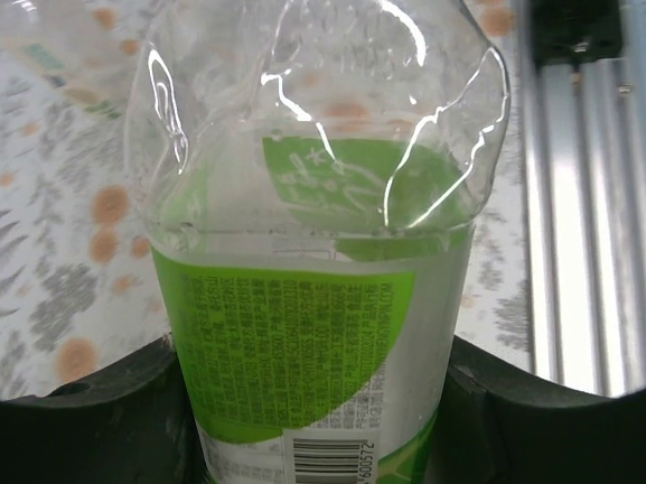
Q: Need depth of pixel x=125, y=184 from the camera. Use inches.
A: Around 16.5 inches.
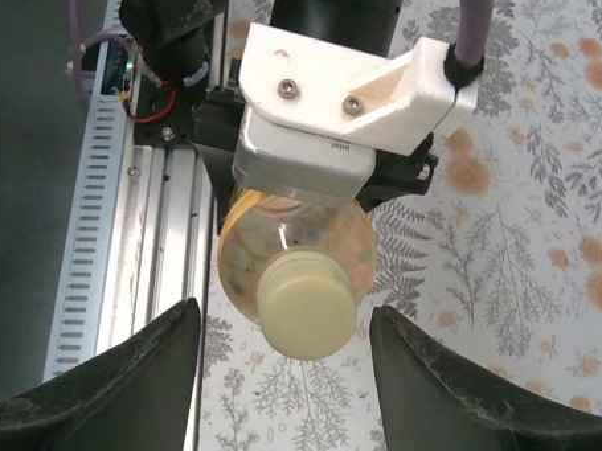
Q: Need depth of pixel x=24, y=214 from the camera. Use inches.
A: Around 18.9 inches.
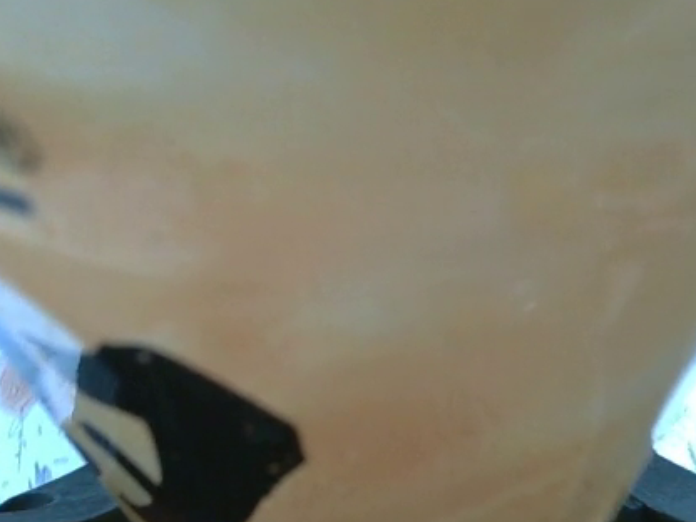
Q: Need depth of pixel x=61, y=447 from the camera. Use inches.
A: Around 13.3 inches.
